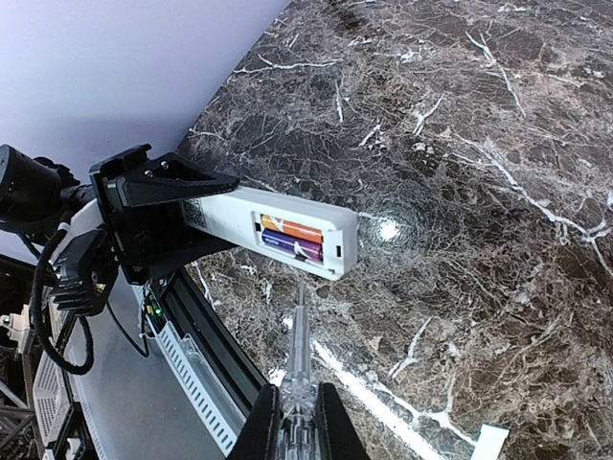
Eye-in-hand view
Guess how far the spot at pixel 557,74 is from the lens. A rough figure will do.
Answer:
Along the camera's viewing axis, the spot at pixel 557,74 is 27 cm out.
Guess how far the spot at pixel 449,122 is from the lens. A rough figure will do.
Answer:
Along the camera's viewing axis, the spot at pixel 449,122 is 34 cm out.
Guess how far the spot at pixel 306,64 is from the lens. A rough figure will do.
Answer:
Along the camera's viewing axis, the spot at pixel 306,64 is 52 cm out.
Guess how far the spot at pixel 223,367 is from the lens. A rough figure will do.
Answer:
Along the camera's viewing axis, the spot at pixel 223,367 is 41 cm out.
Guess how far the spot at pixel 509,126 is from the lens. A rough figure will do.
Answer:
Along the camera's viewing axis, the spot at pixel 509,126 is 30 cm out.
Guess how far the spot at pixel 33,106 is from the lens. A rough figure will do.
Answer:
Along the camera's viewing axis, the spot at pixel 33,106 is 46 cm out.
